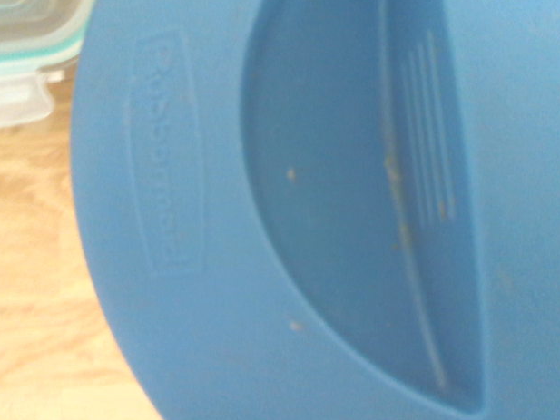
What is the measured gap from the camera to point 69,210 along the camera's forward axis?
0.330 metres

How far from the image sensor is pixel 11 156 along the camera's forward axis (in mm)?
332

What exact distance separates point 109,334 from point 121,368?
0.021 metres

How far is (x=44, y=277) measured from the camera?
32.7 centimetres

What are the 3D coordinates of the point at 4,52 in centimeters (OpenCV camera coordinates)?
(-12.9, -7.4, 26.0)

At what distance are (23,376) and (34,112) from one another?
154 millimetres

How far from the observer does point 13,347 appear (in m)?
0.324

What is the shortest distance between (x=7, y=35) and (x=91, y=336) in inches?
6.65

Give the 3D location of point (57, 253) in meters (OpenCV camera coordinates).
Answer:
(-0.131, 0.026, 0.328)

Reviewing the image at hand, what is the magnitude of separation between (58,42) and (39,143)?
0.085 meters

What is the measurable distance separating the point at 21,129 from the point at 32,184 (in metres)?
0.034

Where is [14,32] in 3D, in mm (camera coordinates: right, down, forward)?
(-126, -85, 264)

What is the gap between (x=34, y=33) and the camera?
0.872 ft

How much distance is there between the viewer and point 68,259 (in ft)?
1.077

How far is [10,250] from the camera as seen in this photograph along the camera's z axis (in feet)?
1.077

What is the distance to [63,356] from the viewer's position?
32.4cm

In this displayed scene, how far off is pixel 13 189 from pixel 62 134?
0.043 metres

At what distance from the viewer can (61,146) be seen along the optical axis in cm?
33.3
